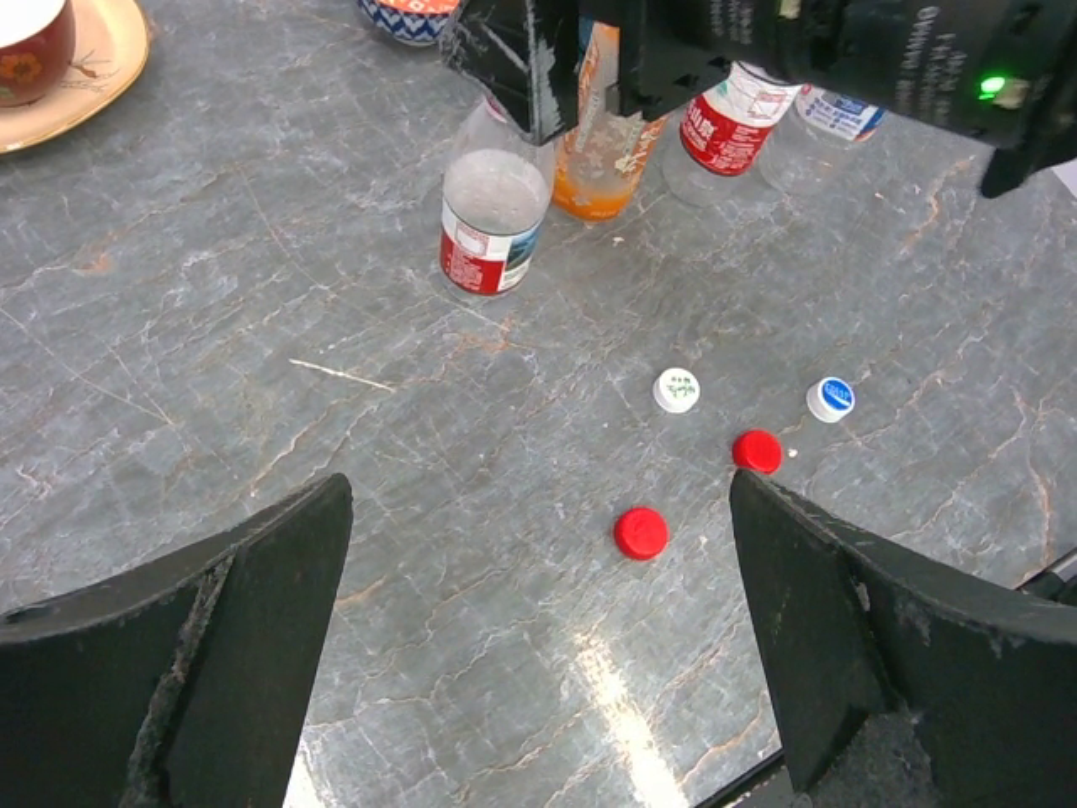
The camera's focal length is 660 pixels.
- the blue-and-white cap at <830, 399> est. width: 34 mm.
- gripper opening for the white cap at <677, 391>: 32 mm.
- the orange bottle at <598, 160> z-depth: 444 mm.
